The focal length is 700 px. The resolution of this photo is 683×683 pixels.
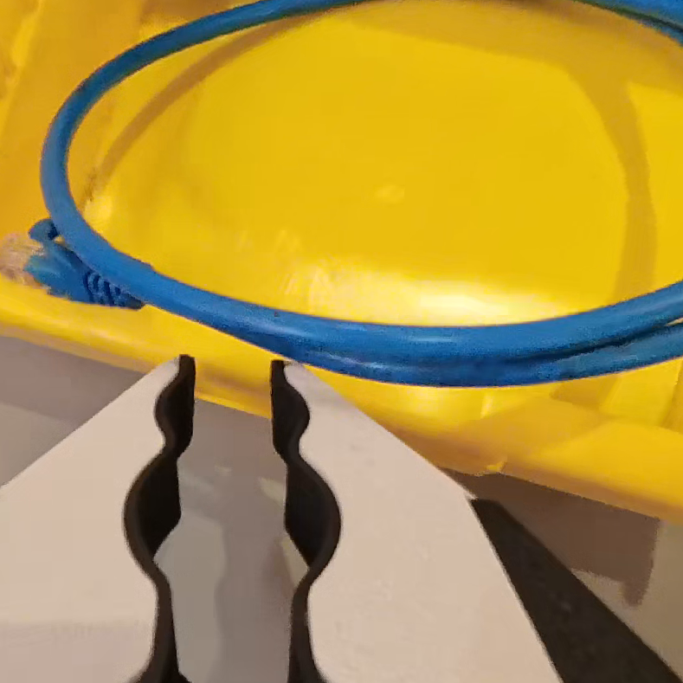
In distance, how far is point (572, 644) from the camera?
0.245ft

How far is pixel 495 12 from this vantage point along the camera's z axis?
23.8 cm

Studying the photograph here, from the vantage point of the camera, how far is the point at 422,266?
0.714ft

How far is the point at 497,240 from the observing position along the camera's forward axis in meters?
0.221

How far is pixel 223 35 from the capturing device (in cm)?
23.2

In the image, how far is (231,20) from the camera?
0.212 m

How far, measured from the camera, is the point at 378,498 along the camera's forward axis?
0.309ft

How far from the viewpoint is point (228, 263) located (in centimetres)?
21.4
